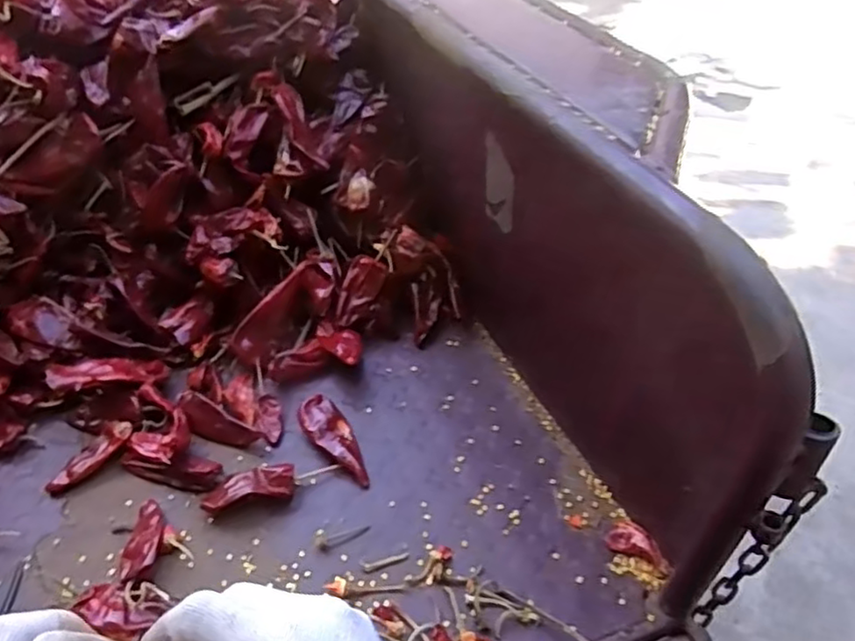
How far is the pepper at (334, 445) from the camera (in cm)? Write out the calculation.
Opposite edges: (304, 400), (369, 485)
Physical size ≈ 8.0 cm
Apparent size = √((369 − 304)² + (485 − 400)²) = 107 px
Focal length ≈ 650 px
Distance = focal length × physical size ÷ apparent size = 650 × 8.0 ÷ 107 = 48.6 cm
